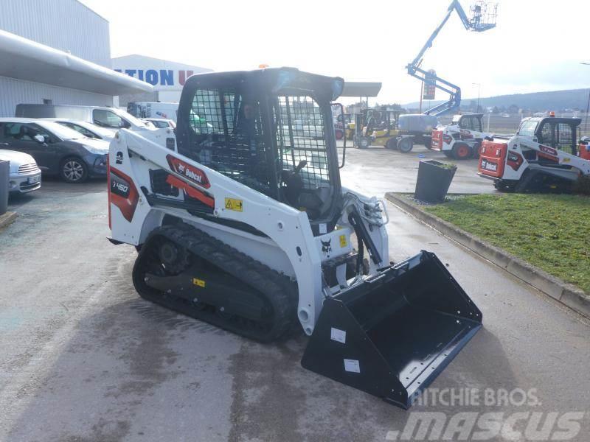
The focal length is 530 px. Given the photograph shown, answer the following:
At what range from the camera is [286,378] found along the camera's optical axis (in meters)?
4.28

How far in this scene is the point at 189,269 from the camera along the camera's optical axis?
5.34 meters

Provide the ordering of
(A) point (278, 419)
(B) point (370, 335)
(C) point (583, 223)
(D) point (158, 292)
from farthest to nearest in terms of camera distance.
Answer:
(C) point (583, 223) → (D) point (158, 292) → (B) point (370, 335) → (A) point (278, 419)

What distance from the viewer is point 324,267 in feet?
16.5

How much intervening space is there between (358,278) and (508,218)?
20.1 feet

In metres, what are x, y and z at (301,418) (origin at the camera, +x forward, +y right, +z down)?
(3.72, 0.04, 1.40)

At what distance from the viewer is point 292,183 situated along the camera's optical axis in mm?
5477

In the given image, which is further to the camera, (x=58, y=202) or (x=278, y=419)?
(x=58, y=202)

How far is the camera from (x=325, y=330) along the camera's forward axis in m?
4.19

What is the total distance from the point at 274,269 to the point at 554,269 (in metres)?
3.99

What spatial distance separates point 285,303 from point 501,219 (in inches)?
270

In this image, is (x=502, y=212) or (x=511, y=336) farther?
(x=502, y=212)

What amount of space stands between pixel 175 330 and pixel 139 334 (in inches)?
13.4

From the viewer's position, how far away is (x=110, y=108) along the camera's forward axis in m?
20.4

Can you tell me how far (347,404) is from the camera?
12.8 ft

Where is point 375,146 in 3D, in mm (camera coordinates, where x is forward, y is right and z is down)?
(35750, 5444, -5092)

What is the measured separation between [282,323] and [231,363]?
1.82 feet

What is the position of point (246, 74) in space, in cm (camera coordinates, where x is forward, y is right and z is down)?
(495, -45, -138)

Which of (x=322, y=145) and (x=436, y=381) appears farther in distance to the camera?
(x=322, y=145)

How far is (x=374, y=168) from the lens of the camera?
71.4ft

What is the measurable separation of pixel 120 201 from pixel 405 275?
130 inches

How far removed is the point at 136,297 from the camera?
601 cm

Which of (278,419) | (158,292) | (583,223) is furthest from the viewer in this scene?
(583,223)
